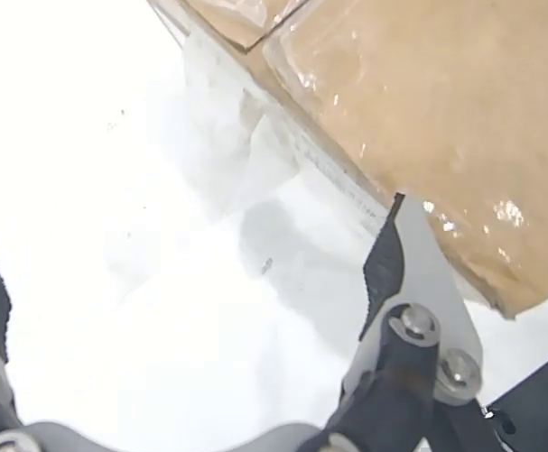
please estimate depth for pixel (x=364, y=113)
Report lengths in meters. Round it. Reply in plain English.
From the lens, pixel (x=364, y=113) is about 0.15 metres away.
Where along the depth axis is pixel (x=450, y=95), counting from the camera? Report lengths in meters. Round it. Reply in plain English.
From where the picture was taken, pixel (x=450, y=95) is about 0.15 metres away.
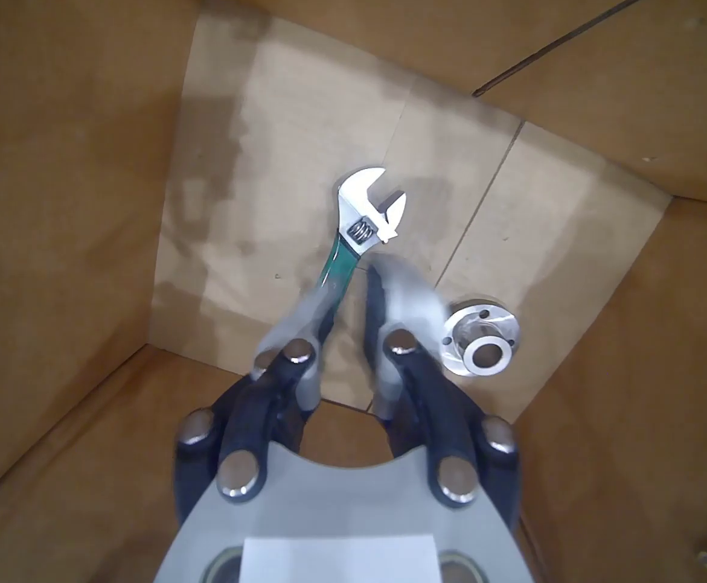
please estimate depth for pixel (x=206, y=209)
Report lengths in meters. Round it. Reply in plain English.
From the lens, pixel (x=206, y=209) is about 0.17 metres away.
Where along the depth axis is pixel (x=145, y=167), counting from the camera? Report lengths in meters. Round it. Reply in plain English.
From where the picture was taken, pixel (x=145, y=167) is about 0.14 metres away.
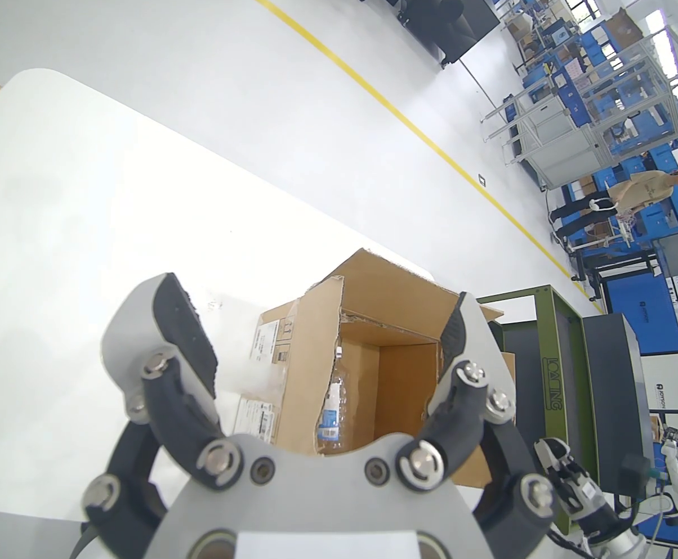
please estimate depth for pixel (x=484, y=99)
Report lengths in meters. Round it. Reply in plain English.
From the lens, pixel (x=484, y=99) is about 3.47 metres away.
Where along the depth axis is pixel (x=289, y=214), counting from the camera? Report lengths in meters. Round it. Reply in plain English.
From where the picture was taken, pixel (x=289, y=214) is about 0.57 metres away.
